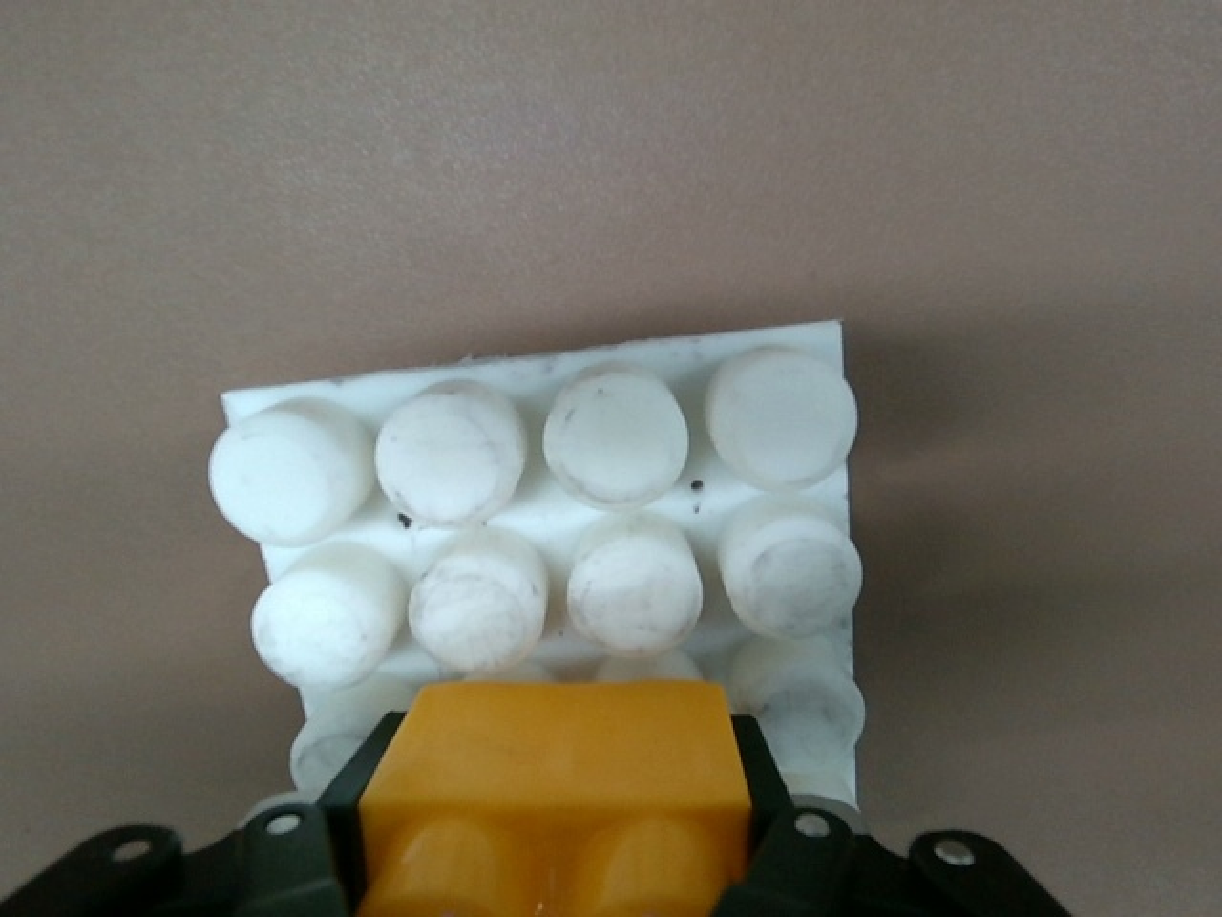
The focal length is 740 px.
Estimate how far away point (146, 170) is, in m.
0.142
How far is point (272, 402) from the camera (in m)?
0.144
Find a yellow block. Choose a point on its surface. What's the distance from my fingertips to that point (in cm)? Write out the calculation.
Where the fingertips would meet: at (570, 746), depth ~ 16.4 cm
Yellow block: at (520, 801), depth ~ 11.0 cm
Ahead = object depth - fingertip depth = 11.0 - 16.4 = -5.4 cm
Right of the fingertips ~ -0.4 cm
Down from the fingertips ~ -1.3 cm
Distance = sqrt(ahead**2 + right**2 + down**2) = sqrt((-5.4)**2 + (-0.4)**2 + (-1.3)**2) = 5.6 cm
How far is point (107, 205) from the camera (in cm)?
14.4
